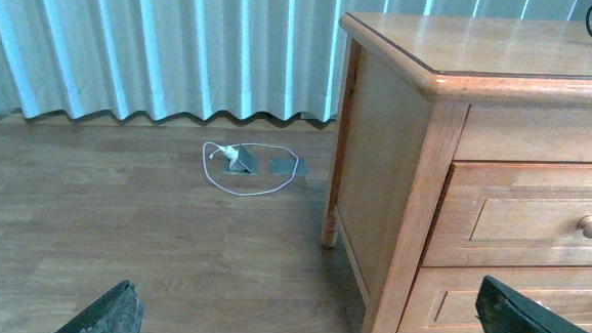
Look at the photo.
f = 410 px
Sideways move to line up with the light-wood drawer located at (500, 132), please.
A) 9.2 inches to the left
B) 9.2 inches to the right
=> B
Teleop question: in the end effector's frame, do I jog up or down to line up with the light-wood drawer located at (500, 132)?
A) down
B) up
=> A
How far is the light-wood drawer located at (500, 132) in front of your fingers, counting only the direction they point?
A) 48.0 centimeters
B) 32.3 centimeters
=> B
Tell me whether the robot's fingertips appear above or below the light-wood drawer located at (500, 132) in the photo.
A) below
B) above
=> A
